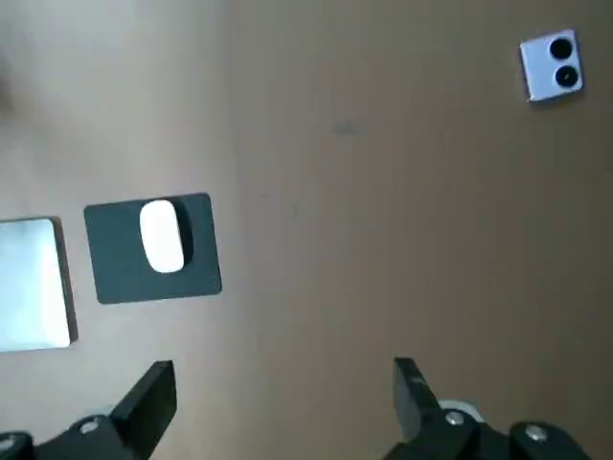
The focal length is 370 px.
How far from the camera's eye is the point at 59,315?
612 mm

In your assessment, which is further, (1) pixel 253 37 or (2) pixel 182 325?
(2) pixel 182 325

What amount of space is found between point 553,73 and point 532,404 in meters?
0.52

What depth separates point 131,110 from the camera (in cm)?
57.9

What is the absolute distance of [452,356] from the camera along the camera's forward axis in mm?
592

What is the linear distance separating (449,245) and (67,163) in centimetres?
62.1

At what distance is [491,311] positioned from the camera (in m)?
0.58

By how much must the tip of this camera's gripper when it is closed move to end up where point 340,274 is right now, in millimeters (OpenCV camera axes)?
(60, 13, 433)

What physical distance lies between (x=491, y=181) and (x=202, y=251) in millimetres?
465

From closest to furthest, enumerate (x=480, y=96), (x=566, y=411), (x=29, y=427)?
(x=480, y=96) < (x=566, y=411) < (x=29, y=427)

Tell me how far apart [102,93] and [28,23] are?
15.3 cm

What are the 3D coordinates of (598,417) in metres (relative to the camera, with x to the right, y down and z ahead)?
(0.464, 0.297, 0.591)

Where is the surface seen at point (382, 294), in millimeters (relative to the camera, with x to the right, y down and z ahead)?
(119, 100, 588)

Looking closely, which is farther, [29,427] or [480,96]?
[29,427]

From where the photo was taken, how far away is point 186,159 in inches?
22.94

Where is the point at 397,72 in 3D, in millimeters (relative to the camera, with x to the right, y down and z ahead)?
(136, -241, 558)

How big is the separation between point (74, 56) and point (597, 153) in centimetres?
81.8

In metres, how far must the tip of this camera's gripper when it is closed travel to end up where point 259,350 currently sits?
0.48

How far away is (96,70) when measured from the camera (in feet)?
1.89

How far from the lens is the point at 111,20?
568 millimetres

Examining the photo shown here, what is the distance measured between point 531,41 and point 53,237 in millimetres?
799

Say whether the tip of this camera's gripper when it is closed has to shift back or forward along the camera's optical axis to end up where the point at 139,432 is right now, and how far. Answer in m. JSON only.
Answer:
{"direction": "back", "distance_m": 0.046}

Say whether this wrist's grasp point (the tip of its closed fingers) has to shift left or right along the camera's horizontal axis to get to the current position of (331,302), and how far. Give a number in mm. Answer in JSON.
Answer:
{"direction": "right", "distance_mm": 47}

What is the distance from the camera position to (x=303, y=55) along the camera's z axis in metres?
0.56

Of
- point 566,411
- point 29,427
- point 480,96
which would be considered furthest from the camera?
point 29,427

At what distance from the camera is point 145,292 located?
605 millimetres
